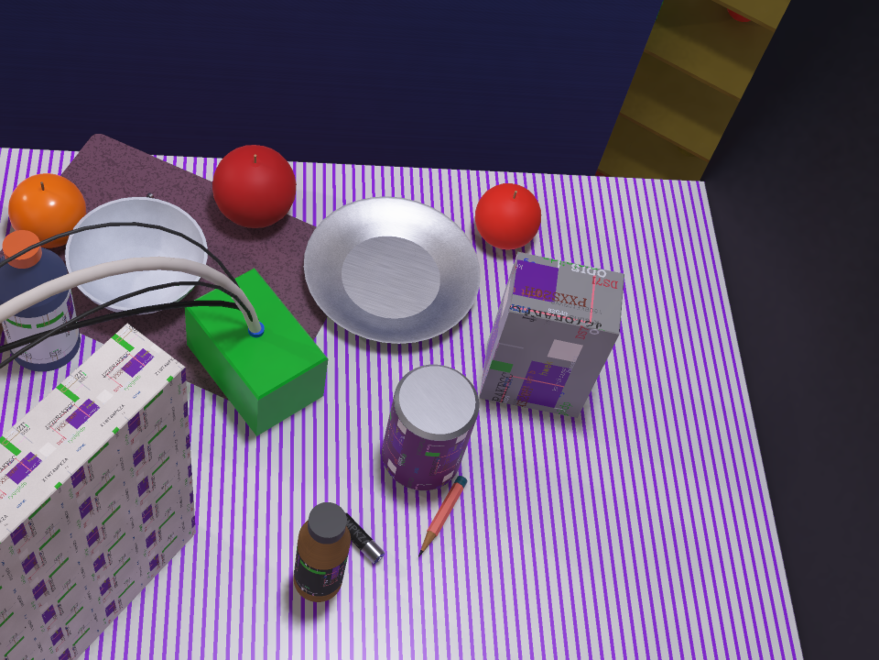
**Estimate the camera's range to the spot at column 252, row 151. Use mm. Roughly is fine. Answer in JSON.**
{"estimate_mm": 1219}

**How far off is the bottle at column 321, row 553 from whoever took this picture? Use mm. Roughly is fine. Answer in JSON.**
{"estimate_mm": 983}

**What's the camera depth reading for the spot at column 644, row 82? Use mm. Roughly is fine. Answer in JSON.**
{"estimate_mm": 2280}

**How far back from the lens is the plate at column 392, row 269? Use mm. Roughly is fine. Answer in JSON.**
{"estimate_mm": 1254}

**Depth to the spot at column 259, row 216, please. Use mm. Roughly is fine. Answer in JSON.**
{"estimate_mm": 1217}

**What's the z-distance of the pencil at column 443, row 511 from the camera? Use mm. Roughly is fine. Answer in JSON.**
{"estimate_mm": 1117}

